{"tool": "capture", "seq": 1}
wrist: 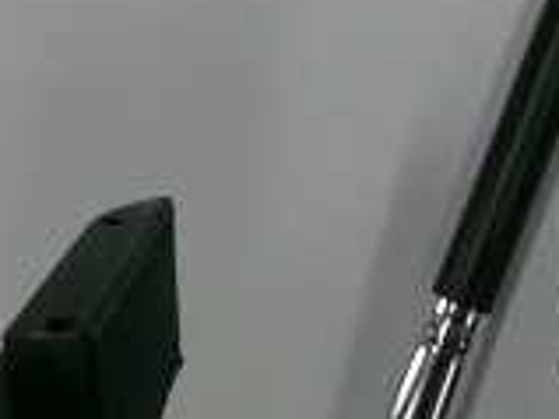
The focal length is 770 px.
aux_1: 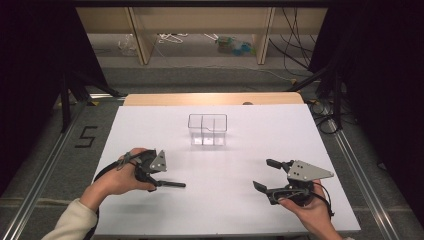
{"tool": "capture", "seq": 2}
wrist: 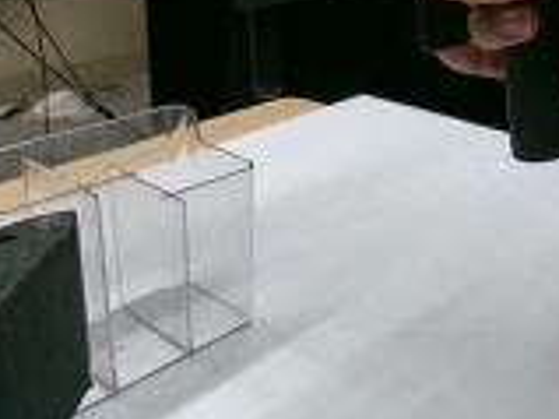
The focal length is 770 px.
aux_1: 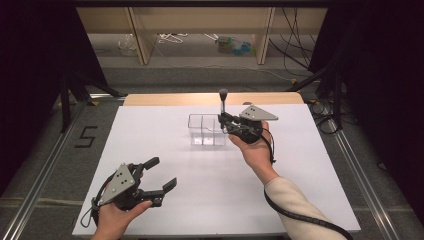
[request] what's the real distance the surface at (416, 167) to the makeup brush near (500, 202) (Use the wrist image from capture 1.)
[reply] 20 mm
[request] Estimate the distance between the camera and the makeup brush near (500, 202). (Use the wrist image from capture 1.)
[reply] 144 mm
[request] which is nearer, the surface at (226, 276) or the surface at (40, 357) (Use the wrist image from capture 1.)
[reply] the surface at (40, 357)
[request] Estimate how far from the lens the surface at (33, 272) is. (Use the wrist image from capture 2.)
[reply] 82 mm
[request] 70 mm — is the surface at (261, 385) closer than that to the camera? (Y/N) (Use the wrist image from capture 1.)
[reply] N
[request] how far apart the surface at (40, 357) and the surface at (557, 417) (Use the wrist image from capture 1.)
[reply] 109 mm
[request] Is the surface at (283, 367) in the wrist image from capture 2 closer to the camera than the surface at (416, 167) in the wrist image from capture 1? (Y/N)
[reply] N
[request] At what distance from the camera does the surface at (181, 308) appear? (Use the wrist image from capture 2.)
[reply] 347 mm
